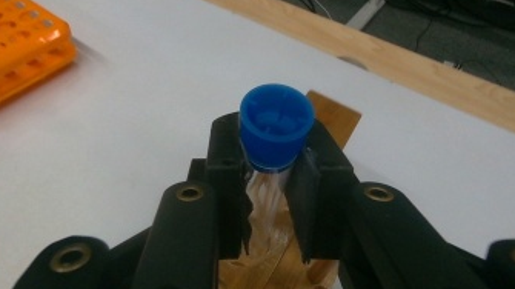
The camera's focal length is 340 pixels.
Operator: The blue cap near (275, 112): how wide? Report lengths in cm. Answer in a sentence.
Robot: I'd say 1.7 cm.
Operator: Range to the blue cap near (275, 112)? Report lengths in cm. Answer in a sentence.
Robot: It's roughly 8.8 cm from the lens.
